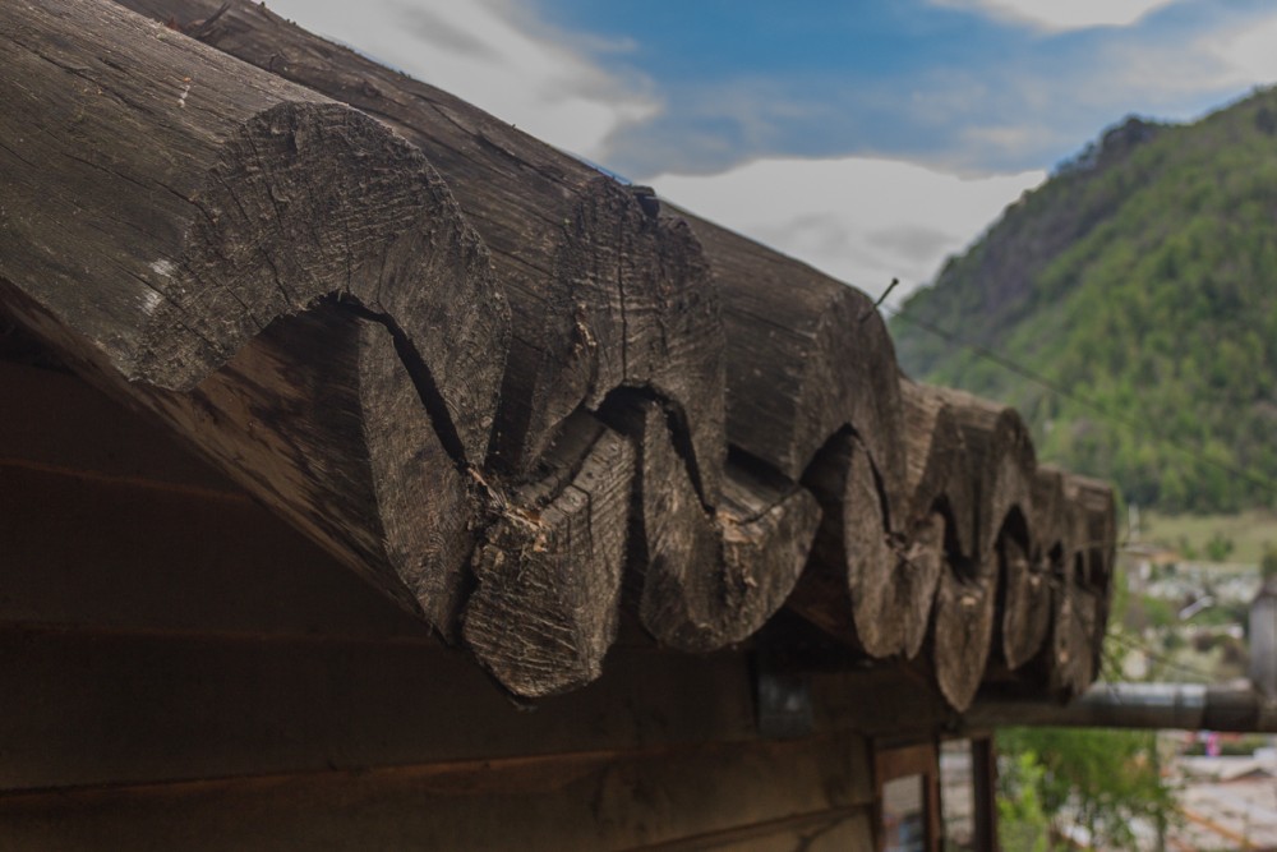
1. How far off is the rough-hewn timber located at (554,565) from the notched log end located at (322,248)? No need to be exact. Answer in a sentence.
The segment joining the notched log end located at (322,248) and the rough-hewn timber located at (554,565) has a length of 9 inches.
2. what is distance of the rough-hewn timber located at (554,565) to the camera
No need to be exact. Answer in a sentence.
The rough-hewn timber located at (554,565) is at a depth of 44 inches.
